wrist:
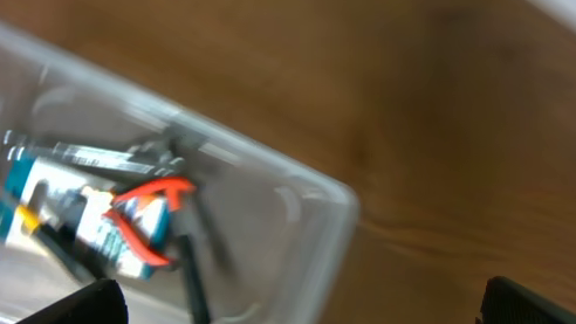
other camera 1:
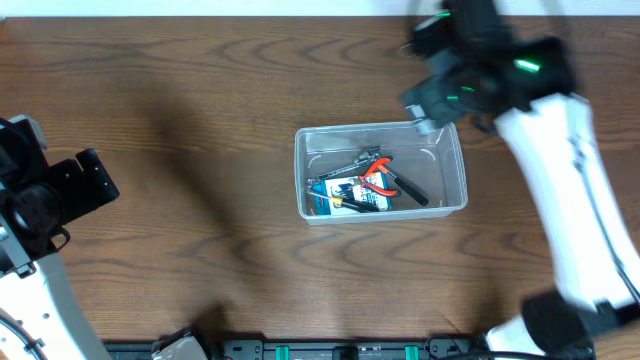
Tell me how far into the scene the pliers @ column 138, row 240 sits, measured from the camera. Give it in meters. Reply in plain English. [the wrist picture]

The pliers @ column 138, row 240 sit about 0.343 m away.

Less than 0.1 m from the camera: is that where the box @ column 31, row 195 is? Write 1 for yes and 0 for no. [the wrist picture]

0

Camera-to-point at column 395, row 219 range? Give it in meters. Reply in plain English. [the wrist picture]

About 0.416 m.

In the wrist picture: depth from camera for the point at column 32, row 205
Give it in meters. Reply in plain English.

Approximately 0.339 m.

